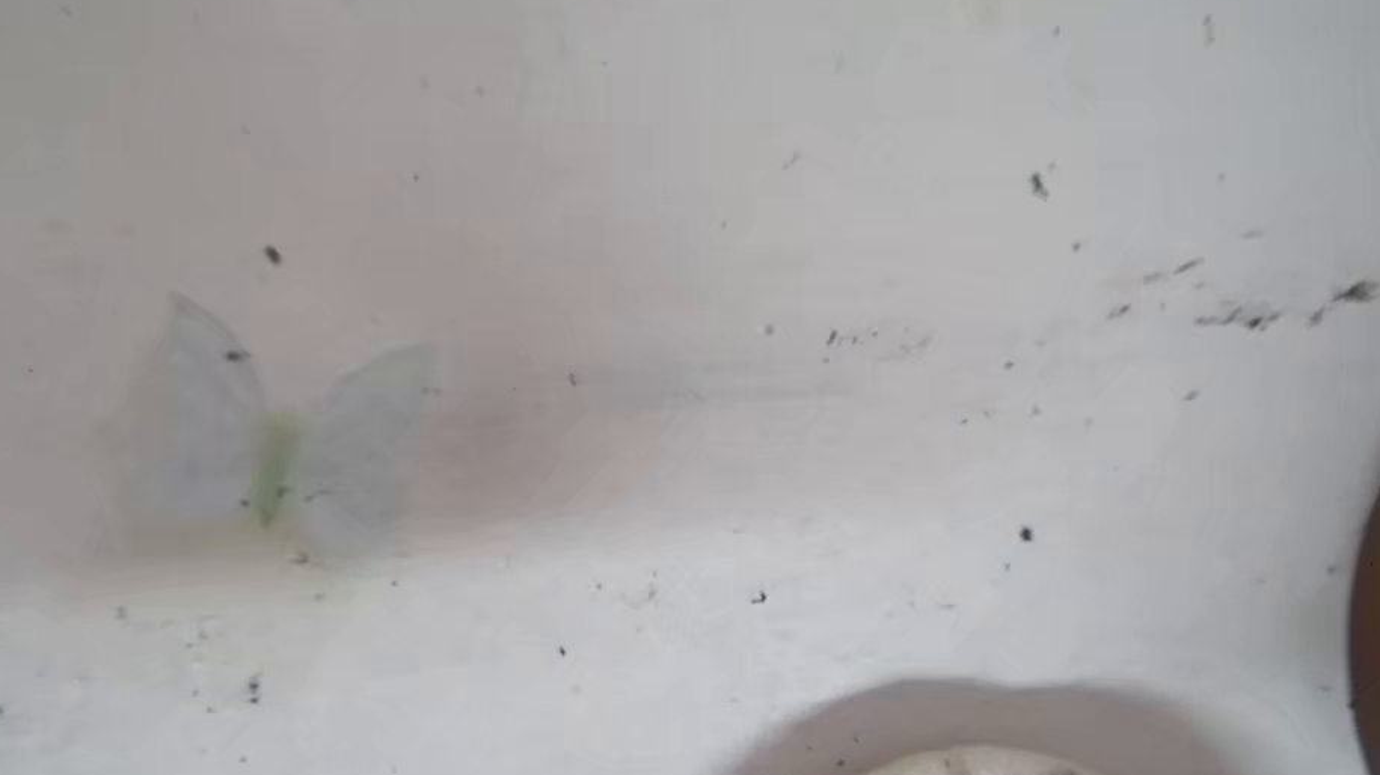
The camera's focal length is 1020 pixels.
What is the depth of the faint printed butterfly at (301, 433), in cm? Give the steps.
Real size: about 3.6 cm
Edges: (168, 405), (407, 457)
Size in the image = sqrt((407 - 168)^2 + (457 - 405)^2) = 245 px
Depth = focal length * real size / size in the image = 1020 * 3.6 / 245 = 15.0 cm
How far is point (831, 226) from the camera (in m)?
0.17
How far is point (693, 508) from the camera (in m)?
0.16
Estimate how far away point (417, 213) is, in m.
0.16
